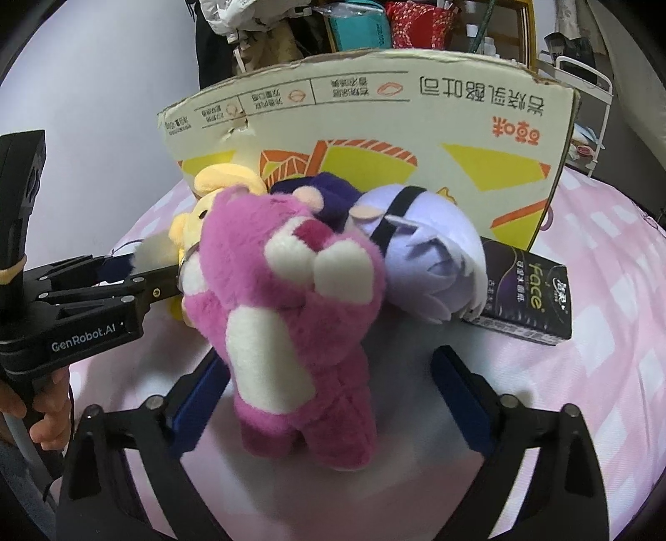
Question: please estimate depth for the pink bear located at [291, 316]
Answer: 7.7cm

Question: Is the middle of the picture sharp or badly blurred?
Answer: Fairly sharp

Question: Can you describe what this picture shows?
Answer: Several plush toys sit on a pink and white patterned cloth in front of an open cardboard box, with black gripper parts reaching in from the edges and a hand at the left.

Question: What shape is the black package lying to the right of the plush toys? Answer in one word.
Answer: Rectangular

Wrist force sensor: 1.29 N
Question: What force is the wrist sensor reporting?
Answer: 1.29 N

